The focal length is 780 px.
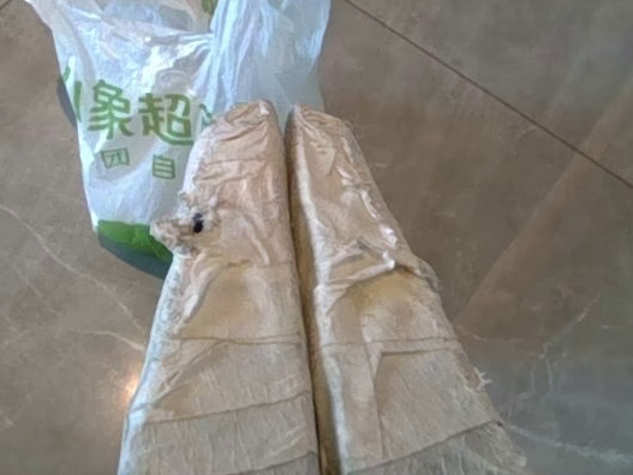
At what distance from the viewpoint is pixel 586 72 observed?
0.890 metres

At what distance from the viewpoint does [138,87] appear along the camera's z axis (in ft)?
1.920

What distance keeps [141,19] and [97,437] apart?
366 millimetres

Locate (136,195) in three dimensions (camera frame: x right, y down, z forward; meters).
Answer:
(-0.156, -0.036, 0.651)

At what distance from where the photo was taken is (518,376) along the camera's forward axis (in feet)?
2.466

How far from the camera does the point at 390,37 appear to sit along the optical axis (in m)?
0.880

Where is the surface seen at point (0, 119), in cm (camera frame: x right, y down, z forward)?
(-34.1, -12.5, 78.9)

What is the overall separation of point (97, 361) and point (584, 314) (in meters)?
0.463

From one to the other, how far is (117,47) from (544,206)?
467mm

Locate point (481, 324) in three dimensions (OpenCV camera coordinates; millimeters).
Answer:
(151, 80, 767)

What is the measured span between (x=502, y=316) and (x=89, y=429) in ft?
1.308

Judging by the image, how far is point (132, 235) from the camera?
0.688 meters

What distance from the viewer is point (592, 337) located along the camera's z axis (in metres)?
0.776

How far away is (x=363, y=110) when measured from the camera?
0.840 m

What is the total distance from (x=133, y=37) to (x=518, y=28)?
50.0 cm

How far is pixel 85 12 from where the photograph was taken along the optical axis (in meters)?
0.584

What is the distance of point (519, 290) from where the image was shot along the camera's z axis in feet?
2.574

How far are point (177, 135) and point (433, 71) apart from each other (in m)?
0.373
